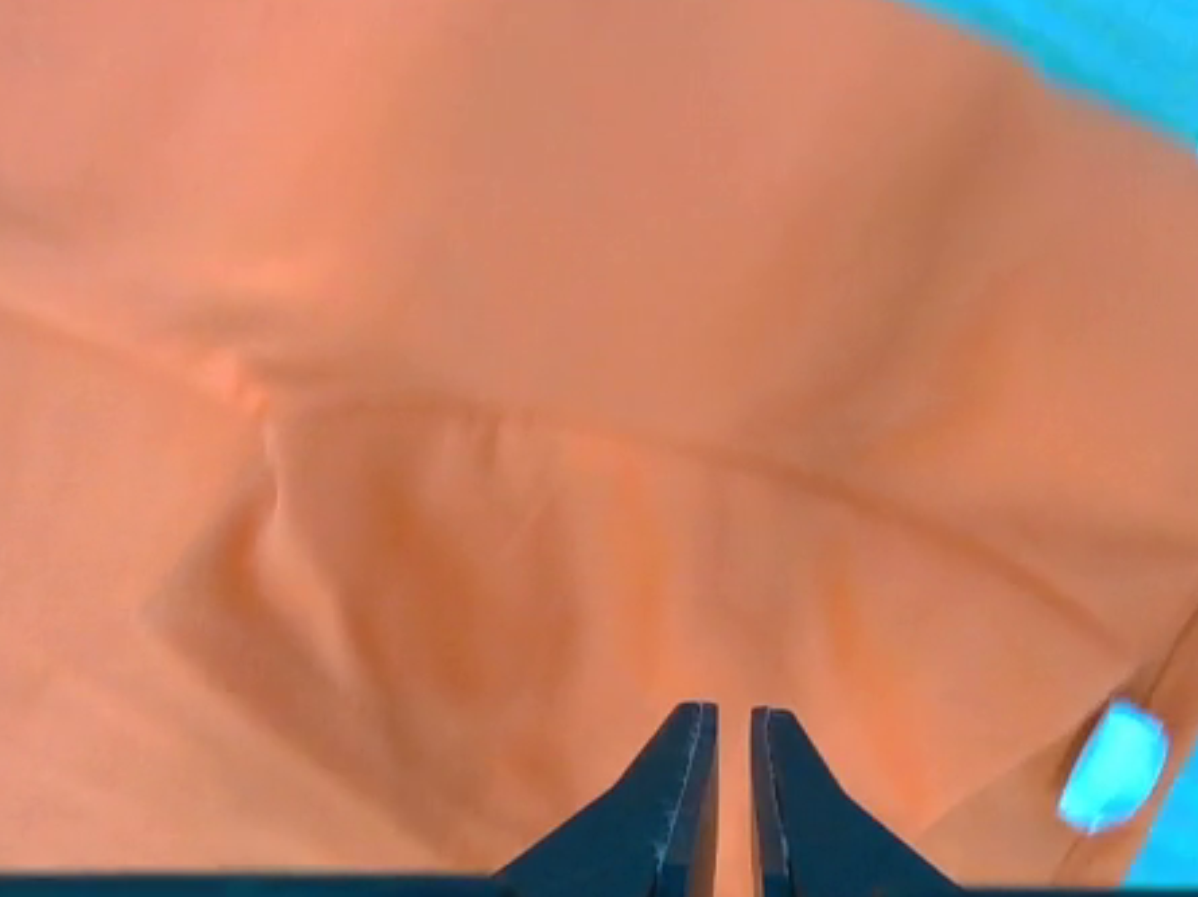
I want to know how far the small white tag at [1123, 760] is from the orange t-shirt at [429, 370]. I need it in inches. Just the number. 6.6
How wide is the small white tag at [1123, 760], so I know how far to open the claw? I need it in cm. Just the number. 1.7
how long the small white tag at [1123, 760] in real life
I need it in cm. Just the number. 2.9
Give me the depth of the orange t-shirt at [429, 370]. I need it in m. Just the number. 0.215
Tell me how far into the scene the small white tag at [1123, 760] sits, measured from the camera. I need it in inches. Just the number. 8.8
